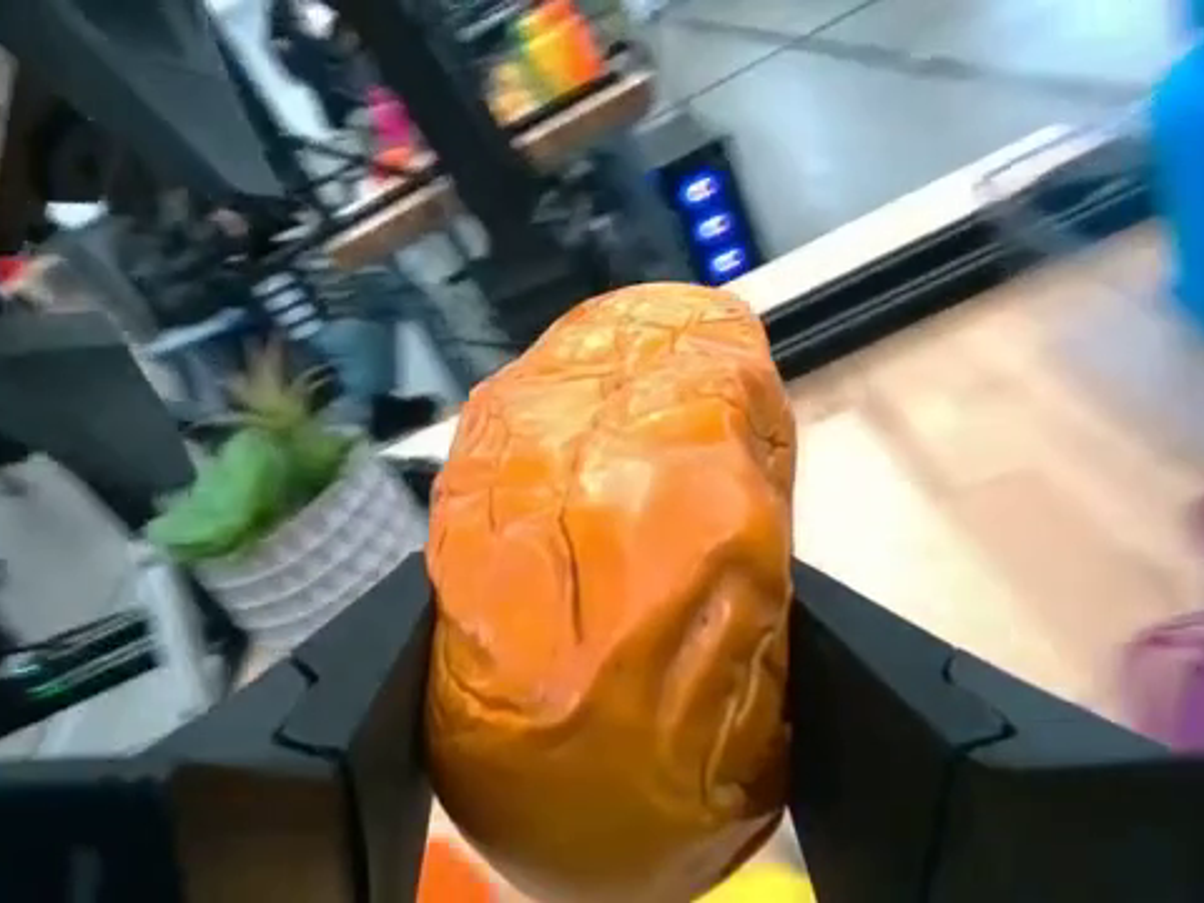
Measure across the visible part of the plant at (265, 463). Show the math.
True size ≈ 13.9 cm
Opposite edges: (209, 557), (320, 372)
Apparent size = √((320 - 209)² + (557 - 372)²) = 216 px
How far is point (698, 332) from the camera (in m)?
0.110
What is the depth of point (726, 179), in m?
2.332
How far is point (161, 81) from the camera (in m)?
0.161
